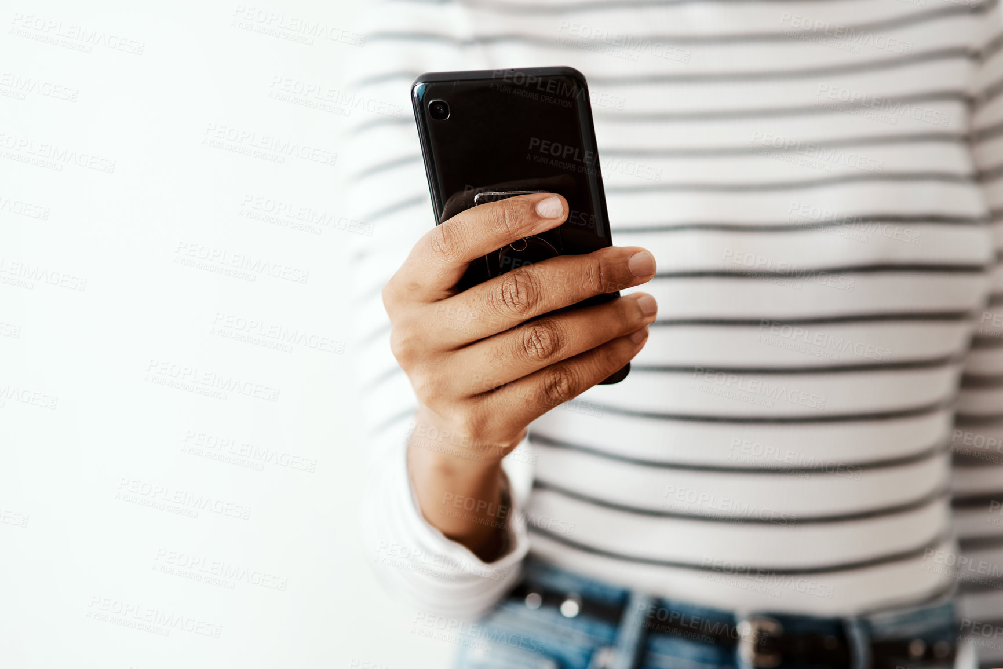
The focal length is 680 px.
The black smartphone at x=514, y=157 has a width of 7.7cm.
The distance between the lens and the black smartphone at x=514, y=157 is 28.3cm.
